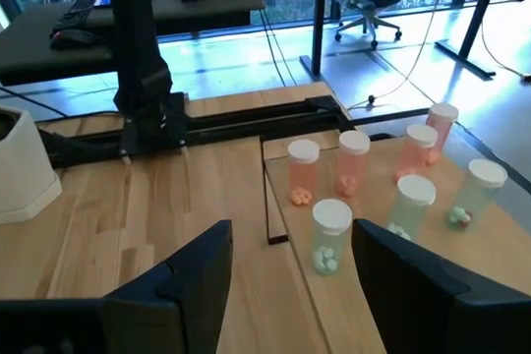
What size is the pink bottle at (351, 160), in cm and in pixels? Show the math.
Real size ≈ 6.5 cm
Edge pixels: (347, 197), (355, 131)
Size in the image = √((355 - 347)² + (197 - 131)²) = 66 px
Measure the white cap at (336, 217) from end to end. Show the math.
Real size ≈ 2.5 cm
Edge pixels: (314, 217), (351, 217)
Size in the image = 351 - 314 = 37 px
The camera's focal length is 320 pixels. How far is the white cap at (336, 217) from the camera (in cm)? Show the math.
Depth = focal length · real size / size in the image = 320 · 2.5 / 37 = 21.6 cm
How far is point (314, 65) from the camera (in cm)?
280.0
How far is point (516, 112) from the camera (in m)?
2.18
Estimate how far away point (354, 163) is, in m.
0.28
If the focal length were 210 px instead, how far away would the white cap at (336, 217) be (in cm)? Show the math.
Depth = focal length · real size / size in the image = 210 · 2.5 / 37 = 14.2 cm
